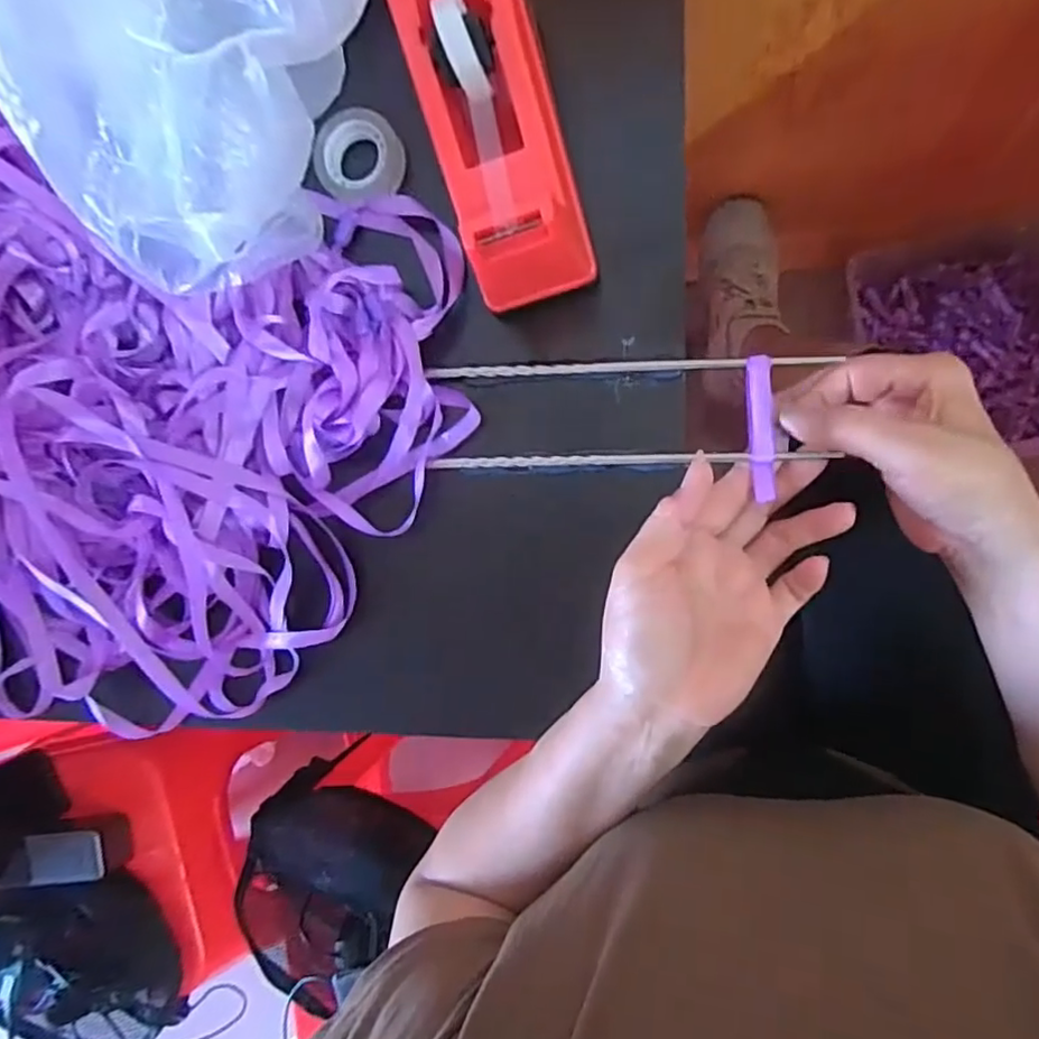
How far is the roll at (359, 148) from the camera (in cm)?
37.2
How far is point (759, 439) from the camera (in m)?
0.346
